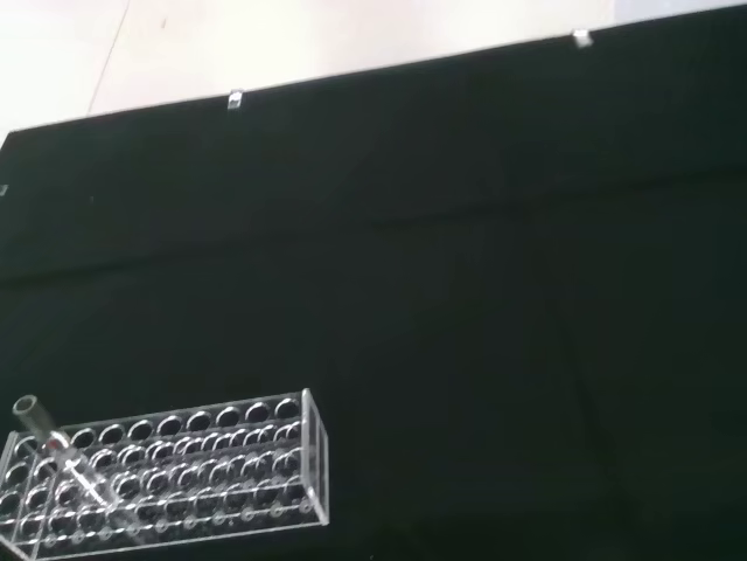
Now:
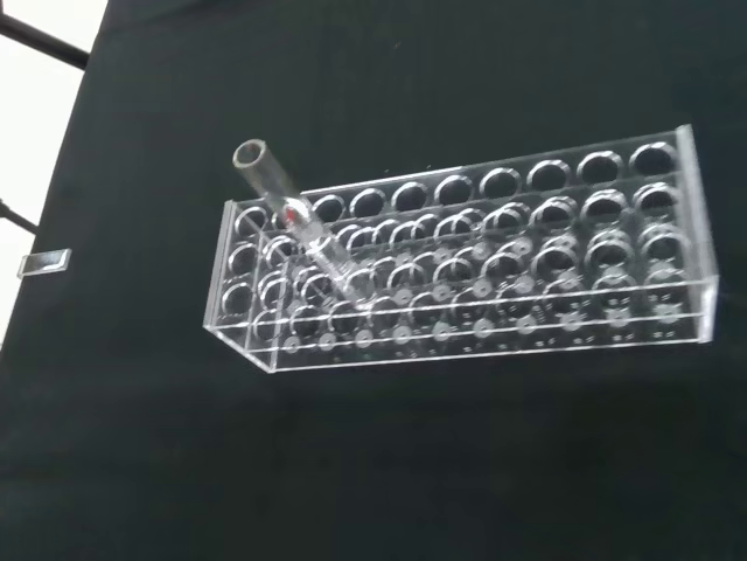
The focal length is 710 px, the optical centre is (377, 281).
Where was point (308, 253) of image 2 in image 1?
[65, 469]
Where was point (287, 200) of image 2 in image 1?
[52, 433]
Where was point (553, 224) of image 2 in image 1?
[234, 448]
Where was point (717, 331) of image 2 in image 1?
[331, 516]
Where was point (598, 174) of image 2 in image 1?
[257, 417]
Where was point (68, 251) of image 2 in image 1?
out of view
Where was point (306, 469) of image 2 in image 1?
out of view
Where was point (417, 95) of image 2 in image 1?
[168, 354]
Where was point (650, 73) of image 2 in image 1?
[314, 348]
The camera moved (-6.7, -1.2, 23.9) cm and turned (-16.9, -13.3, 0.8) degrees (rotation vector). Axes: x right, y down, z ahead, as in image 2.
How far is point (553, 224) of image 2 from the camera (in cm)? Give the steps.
Match in image 1: (234, 448)
Lens distortion: small
Without the rotation = (234, 448) rotated by (16.9, 13.3, -0.8) degrees = (404, 234)
Parallax in x = 404 - 553 = -149 px
Pixels from centre = 404 - 377 = 27 px
Depth = (focal length * move right - pixels from centre * move ahead) / parallax = (710 * (-6.7) - 27 * 23.9) / (-149) = (-4757 - 645.3) / (-149) = -5402.3 / (-149) = 36.3 cm
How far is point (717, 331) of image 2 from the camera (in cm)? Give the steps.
Match in image 1: (331, 516)
Lens distortion: small
Without the rotation = (331, 516) rotated by (16.9, 13.3, -0.8) degrees = (498, 299)
Parallax in x = 498 - 717 = -219 px
Pixels from centre = 498 - 377 = 121 px
Depth = (focal length * move right - pixels from centre * move ahead) / parallax = (710 * (-6.7) - 121 * 23.9) / (-219) = (-4757 - 2891.9) / (-219) = -7648.9 / (-219) = 34.9 cm
